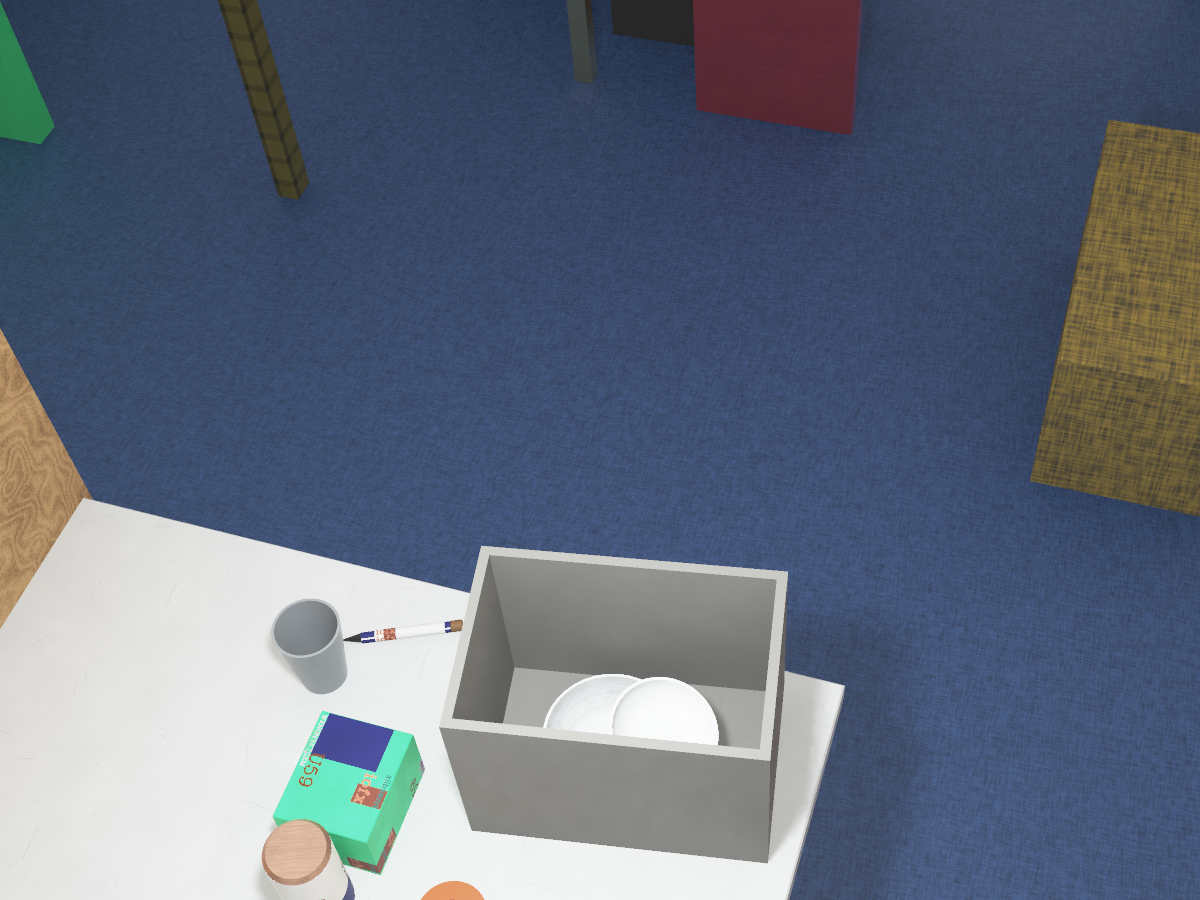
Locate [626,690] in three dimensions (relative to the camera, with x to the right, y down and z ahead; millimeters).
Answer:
(26, 239, 1611)

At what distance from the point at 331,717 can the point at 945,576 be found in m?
1.194

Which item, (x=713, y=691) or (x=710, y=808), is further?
(x=713, y=691)

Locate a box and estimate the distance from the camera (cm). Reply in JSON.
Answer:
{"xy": [354, 787], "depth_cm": 159.8}

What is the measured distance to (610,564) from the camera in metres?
1.567

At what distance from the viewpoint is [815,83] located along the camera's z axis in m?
3.078

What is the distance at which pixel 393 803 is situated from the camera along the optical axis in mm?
1614

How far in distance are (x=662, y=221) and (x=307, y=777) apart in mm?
1674

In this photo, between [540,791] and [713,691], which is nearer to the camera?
[540,791]

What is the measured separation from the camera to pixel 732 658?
1671 mm

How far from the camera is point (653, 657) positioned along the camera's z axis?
1.694 metres

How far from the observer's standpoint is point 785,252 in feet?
9.757

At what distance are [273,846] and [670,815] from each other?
0.374 m

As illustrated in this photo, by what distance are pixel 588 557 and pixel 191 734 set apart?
1.634 ft

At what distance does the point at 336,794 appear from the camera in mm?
1595

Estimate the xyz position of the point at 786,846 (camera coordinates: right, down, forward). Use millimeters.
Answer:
(185, 394, 1610)

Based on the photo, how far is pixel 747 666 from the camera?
5.510 feet

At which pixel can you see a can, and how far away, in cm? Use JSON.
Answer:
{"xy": [305, 863], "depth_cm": 150.5}

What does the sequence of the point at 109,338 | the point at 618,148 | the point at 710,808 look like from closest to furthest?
the point at 710,808
the point at 109,338
the point at 618,148
